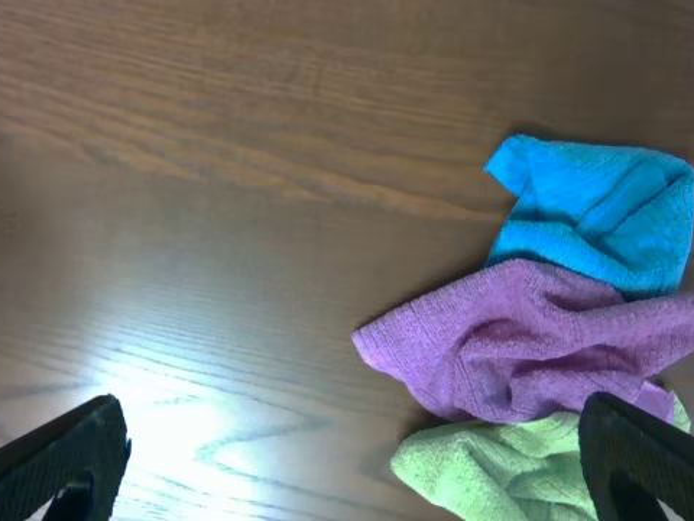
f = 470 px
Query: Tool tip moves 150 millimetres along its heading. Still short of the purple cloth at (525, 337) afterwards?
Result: Yes.
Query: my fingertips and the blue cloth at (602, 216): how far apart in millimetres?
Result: 347 millimetres away.
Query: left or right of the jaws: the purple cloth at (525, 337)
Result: My answer: right.
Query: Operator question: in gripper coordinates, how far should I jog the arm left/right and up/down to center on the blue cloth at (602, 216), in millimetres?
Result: To center the blue cloth at (602, 216) on the tool axis, the gripper moves 200 millimetres right and 51 millimetres down.
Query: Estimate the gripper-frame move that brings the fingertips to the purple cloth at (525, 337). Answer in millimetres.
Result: It's 132 millimetres right, 126 millimetres down and 220 millimetres forward in the gripper's frame.
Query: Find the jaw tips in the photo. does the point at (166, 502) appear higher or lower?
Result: In the photo, the point at (166, 502) appears lower than the jaw tips.
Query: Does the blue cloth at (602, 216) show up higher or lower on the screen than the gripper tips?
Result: In the photo, the blue cloth at (602, 216) appears higher than the gripper tips.
